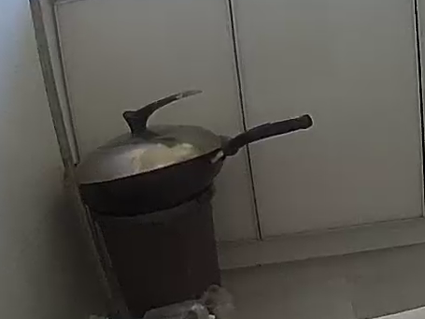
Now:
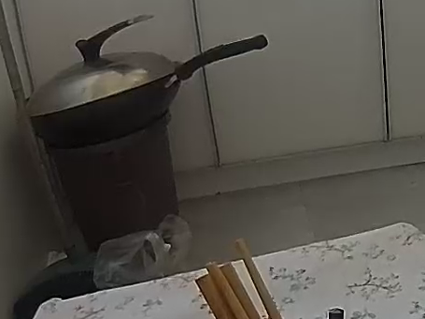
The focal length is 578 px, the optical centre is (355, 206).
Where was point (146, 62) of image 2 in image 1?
[192, 136]
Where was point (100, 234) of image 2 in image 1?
[145, 302]
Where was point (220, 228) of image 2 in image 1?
[263, 300]
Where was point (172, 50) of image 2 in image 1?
[218, 125]
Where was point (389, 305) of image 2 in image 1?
out of view
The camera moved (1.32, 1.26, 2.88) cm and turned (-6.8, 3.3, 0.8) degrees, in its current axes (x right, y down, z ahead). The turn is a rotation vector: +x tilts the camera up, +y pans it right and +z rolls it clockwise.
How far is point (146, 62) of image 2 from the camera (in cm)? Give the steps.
In image 1: (192, 136)
Lens distortion: too large to triangulate
Estimated depth ≈ 99.3 cm
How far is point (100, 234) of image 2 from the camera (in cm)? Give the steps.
In image 1: (145, 302)
Lens distortion: too large to triangulate
Estimated depth ≈ 106.6 cm
